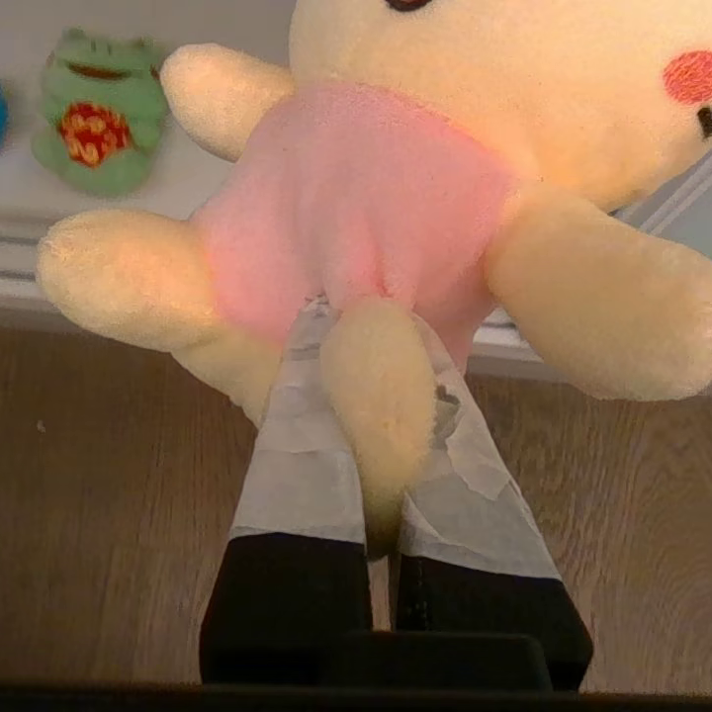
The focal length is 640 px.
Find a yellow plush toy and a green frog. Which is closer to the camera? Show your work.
Yellow plush toy: at (468, 122), depth ~ 12.3 cm
Green frog: at (103, 102), depth ~ 62.9 cm
Depths: 12.3 < 62.9
Answer: yellow plush toy
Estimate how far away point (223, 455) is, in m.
0.666
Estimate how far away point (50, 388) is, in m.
0.680
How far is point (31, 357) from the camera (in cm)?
69.1
